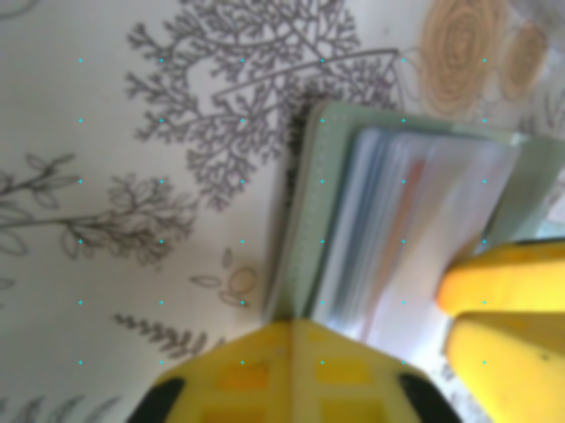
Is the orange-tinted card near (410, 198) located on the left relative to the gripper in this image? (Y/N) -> N.
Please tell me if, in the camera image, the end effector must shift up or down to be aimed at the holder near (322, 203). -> up
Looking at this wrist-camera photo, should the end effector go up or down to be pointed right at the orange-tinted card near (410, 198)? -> up
